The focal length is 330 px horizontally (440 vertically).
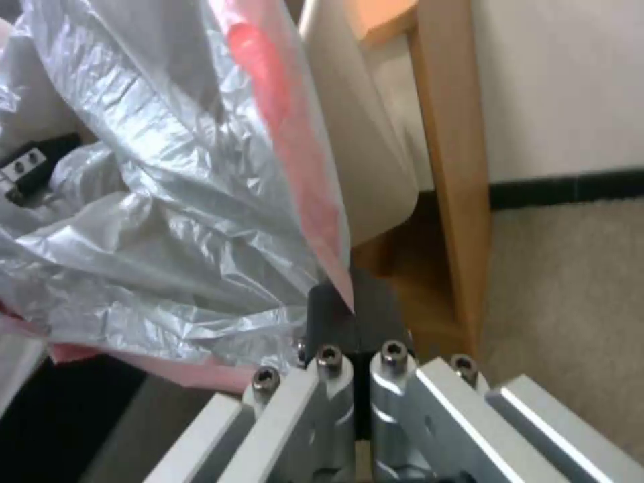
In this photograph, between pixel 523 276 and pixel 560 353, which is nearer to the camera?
pixel 560 353

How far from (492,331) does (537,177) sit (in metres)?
0.278

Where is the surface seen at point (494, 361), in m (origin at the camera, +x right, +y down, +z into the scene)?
(0.303, 0.155, 0.566)

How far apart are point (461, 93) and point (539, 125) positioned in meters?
0.228

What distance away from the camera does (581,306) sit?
551mm

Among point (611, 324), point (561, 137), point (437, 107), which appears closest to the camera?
point (437, 107)

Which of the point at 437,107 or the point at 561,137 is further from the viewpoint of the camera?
the point at 561,137

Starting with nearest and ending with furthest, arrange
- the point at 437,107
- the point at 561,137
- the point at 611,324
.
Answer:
1. the point at 437,107
2. the point at 611,324
3. the point at 561,137

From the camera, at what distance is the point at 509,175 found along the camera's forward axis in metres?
0.705

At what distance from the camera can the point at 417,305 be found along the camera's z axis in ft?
2.026

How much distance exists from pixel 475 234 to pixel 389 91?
33.9 centimetres

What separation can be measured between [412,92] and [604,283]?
465 mm

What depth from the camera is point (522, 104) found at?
24.30 inches

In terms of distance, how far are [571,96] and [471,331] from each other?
1.192 ft

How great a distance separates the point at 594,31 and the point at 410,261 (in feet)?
1.351

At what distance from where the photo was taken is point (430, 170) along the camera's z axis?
42.8 centimetres

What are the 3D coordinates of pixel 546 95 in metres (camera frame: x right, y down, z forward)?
(0.413, -0.204, 0.591)

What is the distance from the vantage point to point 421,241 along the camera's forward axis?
27.10 inches

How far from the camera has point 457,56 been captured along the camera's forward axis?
493 mm

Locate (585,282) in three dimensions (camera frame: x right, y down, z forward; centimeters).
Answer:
(46.9, 5.3, 57.0)

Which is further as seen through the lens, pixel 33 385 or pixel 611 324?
pixel 611 324

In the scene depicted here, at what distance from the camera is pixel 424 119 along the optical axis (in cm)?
38.5

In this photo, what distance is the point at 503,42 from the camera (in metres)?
0.576
